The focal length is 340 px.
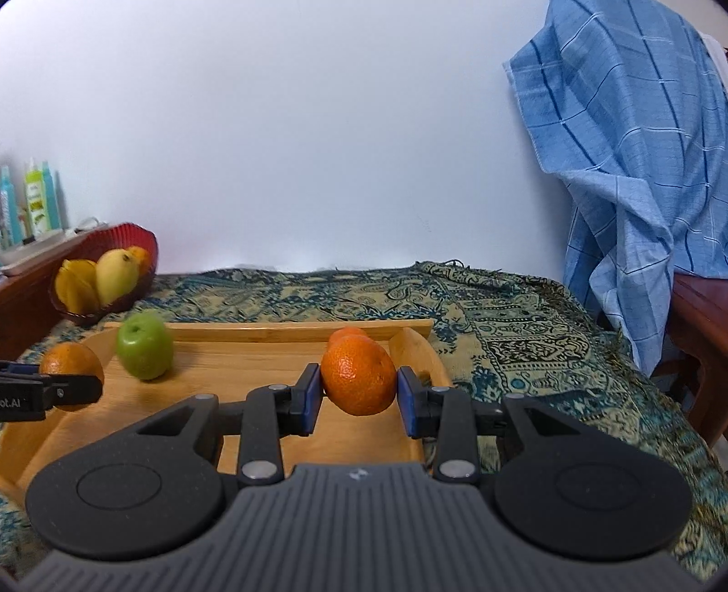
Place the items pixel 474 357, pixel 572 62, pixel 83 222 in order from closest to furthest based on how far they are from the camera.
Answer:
pixel 474 357 → pixel 572 62 → pixel 83 222

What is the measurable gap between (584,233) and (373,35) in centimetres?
53.1

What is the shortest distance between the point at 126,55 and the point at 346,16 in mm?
494

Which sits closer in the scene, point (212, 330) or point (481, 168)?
point (212, 330)

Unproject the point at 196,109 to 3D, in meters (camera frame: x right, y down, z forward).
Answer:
(-0.323, -0.356, 0.540)

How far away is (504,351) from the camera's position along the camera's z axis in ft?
1.03

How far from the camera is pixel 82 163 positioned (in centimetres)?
57.5

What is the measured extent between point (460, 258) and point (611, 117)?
0.40 meters

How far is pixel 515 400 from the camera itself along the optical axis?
0.281 feet

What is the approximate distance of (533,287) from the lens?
47.1cm

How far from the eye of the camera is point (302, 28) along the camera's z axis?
1.563 feet

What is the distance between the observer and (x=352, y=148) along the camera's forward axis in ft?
1.87

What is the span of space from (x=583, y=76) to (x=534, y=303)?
42.7cm

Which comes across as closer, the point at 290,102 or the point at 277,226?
the point at 290,102

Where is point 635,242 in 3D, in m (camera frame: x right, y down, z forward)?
(0.379, -0.067, 0.351)

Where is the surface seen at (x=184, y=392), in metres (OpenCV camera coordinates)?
(-0.153, 0.088, 0.257)

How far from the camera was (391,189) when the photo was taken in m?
0.59

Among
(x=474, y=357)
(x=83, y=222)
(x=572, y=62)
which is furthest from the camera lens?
(x=83, y=222)

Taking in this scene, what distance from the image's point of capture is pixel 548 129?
480 mm

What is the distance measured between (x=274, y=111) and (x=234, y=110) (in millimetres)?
81

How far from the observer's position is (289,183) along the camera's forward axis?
59.8cm

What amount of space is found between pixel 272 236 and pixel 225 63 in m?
0.36

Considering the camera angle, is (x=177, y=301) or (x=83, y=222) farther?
(x=83, y=222)
